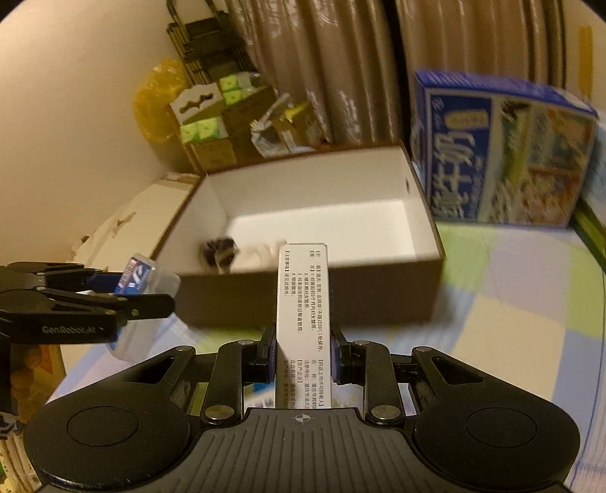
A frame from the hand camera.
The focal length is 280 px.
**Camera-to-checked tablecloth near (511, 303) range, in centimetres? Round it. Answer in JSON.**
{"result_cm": 29}

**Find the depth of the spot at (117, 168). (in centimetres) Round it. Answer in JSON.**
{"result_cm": 135}

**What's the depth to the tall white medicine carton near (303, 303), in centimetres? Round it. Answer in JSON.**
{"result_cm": 12}

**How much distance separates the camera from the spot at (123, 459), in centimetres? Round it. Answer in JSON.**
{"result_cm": 4}

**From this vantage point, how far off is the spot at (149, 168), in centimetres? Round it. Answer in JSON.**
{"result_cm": 152}

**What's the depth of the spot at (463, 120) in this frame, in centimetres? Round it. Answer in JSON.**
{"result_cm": 28}

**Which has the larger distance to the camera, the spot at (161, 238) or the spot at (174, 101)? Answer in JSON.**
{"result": "spot at (174, 101)"}

